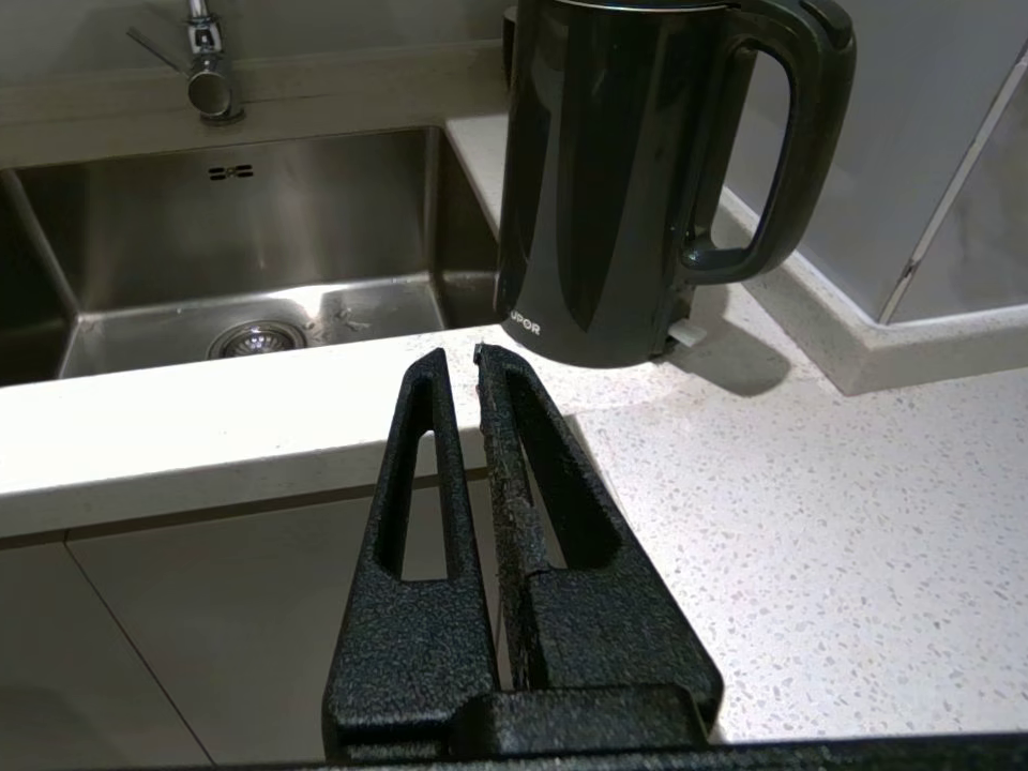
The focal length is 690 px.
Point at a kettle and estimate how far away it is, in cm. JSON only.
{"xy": [632, 73], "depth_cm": 34.8}
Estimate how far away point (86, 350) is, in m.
0.84
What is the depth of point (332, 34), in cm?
82.4
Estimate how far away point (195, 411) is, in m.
0.45
